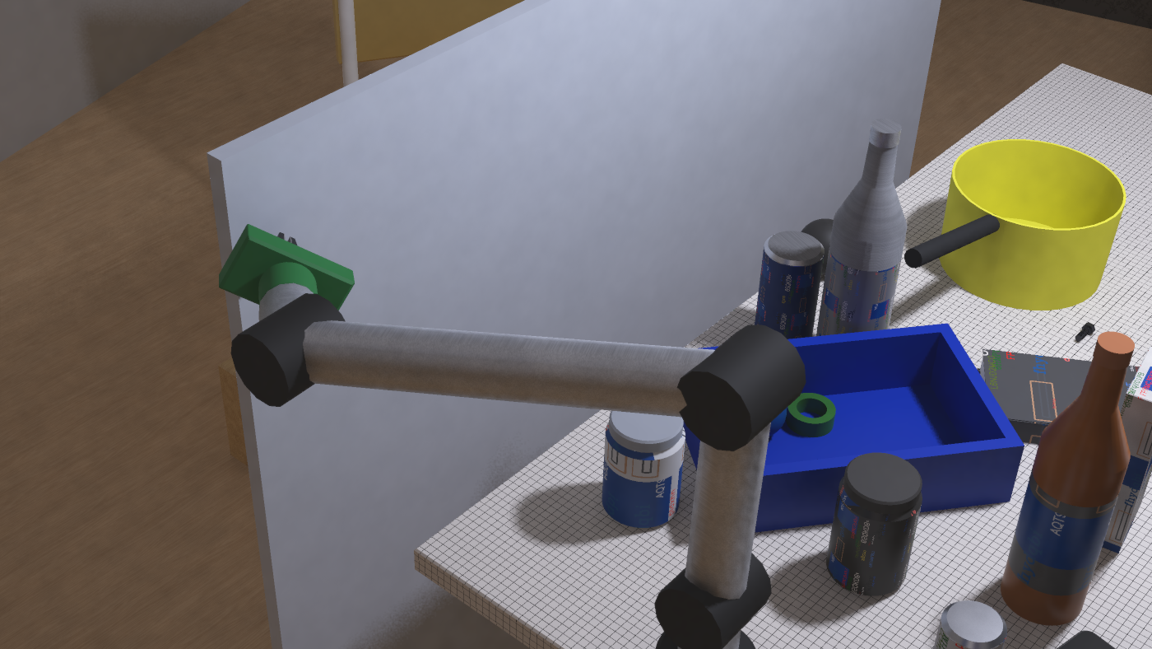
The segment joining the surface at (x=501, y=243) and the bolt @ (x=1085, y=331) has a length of 2 feet.
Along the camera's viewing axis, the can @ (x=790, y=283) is 6 feet out.
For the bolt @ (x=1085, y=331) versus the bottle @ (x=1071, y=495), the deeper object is the bolt.
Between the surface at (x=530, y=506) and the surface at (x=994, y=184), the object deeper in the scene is the surface at (x=994, y=184).
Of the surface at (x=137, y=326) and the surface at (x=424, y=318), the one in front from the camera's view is the surface at (x=424, y=318).
